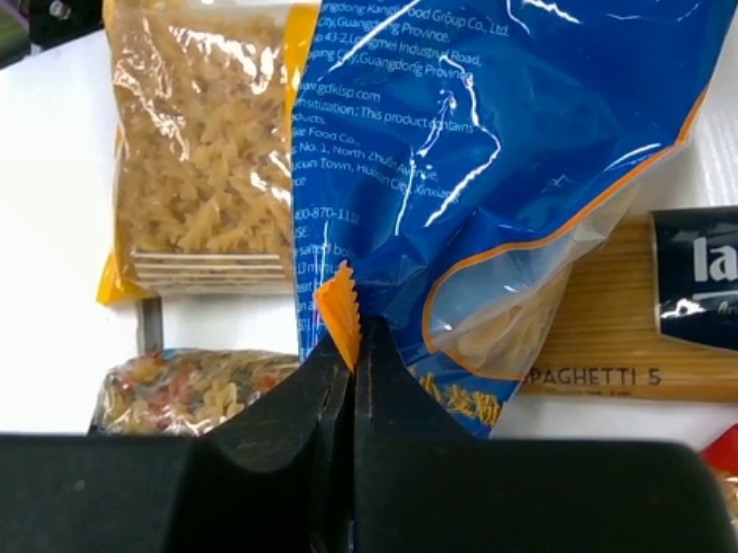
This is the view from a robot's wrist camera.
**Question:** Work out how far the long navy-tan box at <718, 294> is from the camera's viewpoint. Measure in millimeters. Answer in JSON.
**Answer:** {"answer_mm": 233}

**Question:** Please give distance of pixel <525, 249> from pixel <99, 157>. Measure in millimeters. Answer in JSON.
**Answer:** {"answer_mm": 328}

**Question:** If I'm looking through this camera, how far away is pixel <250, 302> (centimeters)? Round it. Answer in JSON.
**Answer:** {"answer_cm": 34}

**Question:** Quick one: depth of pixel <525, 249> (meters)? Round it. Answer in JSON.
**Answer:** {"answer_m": 0.14}

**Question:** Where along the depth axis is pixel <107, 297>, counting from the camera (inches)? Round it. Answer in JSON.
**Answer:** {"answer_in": 14}

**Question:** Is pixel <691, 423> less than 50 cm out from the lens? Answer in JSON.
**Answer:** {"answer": true}

